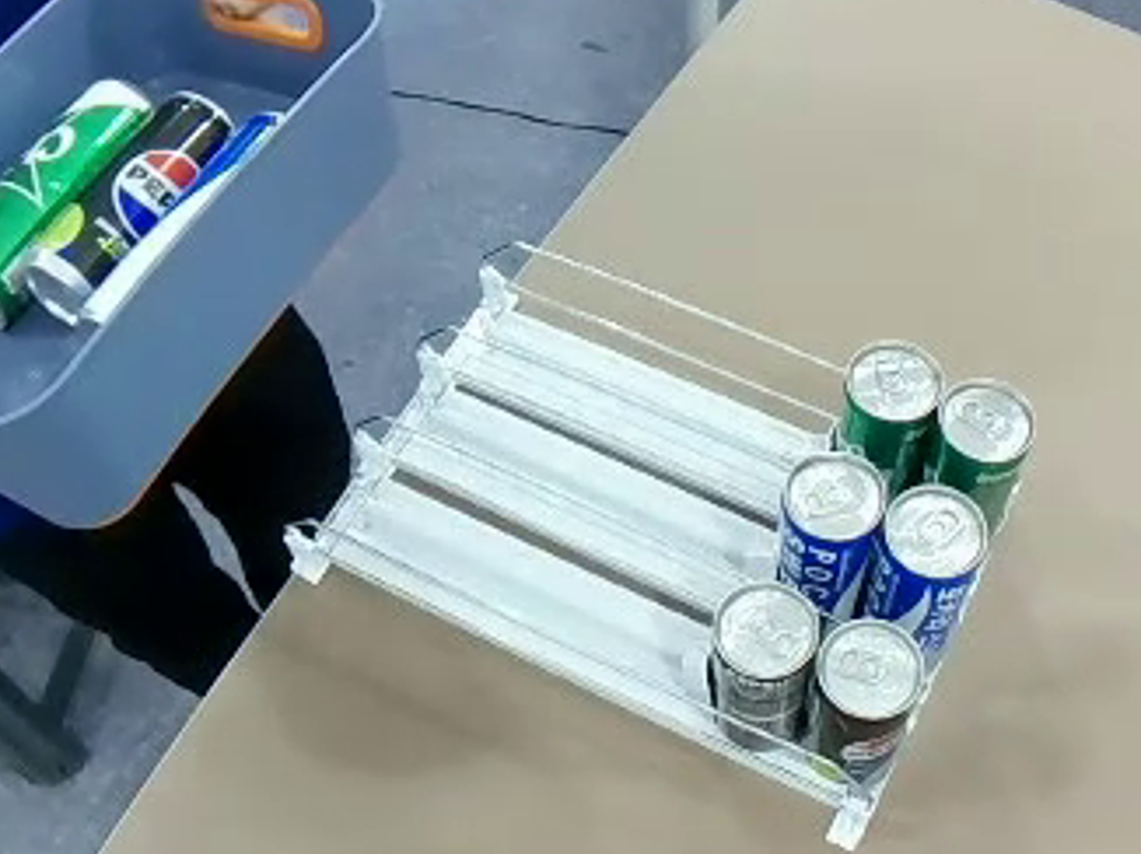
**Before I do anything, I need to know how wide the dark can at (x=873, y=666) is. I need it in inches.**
1.9

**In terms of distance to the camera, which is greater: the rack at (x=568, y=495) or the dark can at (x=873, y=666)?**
rack

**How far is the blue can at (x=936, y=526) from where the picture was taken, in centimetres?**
60.4

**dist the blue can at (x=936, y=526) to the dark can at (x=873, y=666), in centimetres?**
7.6

